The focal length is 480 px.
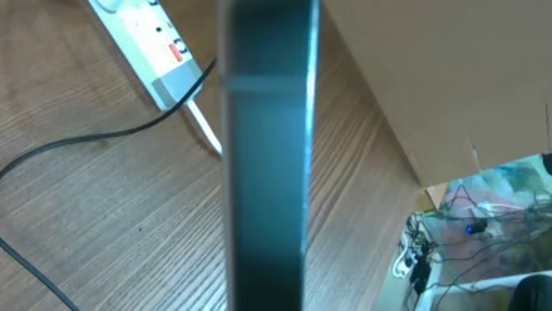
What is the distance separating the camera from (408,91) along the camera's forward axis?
805 mm

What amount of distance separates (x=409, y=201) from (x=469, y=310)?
1814 millimetres

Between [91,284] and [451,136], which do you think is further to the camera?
[451,136]

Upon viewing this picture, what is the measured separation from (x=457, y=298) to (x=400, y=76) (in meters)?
1.877

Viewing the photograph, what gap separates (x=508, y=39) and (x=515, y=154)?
18.9 centimetres

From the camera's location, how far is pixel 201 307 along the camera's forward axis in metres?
0.443

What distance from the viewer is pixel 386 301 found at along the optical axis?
2.091 m

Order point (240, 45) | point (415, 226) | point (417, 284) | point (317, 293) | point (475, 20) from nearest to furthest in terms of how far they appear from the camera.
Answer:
point (240, 45), point (317, 293), point (475, 20), point (417, 284), point (415, 226)

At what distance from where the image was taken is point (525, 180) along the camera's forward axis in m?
2.270

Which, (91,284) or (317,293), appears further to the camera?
(317,293)

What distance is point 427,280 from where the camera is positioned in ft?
7.879

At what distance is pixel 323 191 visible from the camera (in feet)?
2.114

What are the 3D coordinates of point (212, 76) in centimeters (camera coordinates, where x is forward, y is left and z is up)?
(54.7, 7.2, 8.8)

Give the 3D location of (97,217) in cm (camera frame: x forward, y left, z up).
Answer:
(39.3, 14.7, -5.2)

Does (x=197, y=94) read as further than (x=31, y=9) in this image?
Yes

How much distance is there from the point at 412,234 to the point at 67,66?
2241mm

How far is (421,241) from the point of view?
247.6 centimetres

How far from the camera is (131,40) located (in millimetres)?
453

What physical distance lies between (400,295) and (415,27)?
1709mm

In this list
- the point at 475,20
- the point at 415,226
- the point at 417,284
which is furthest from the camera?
the point at 415,226

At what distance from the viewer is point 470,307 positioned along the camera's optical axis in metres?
2.329

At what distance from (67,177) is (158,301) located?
13.0 cm

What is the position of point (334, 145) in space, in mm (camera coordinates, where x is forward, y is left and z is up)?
(697, -83, 14)
